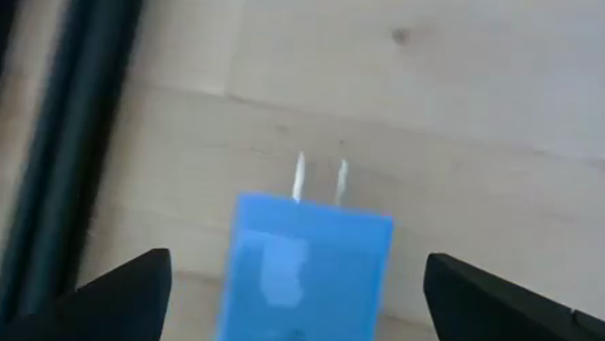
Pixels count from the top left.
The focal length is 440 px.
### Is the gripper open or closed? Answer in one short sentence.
The gripper is open, with a wide gap between its two fingers.

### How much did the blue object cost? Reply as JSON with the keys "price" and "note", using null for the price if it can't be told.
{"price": null, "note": "The photo doesn't show what the blue object cost."}

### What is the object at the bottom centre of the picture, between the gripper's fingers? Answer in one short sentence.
It looks like a blue plug with two thin metal prongs.

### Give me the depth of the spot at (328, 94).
Roughly 160 millimetres.

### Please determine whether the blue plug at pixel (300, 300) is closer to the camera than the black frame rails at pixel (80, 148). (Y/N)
Y.

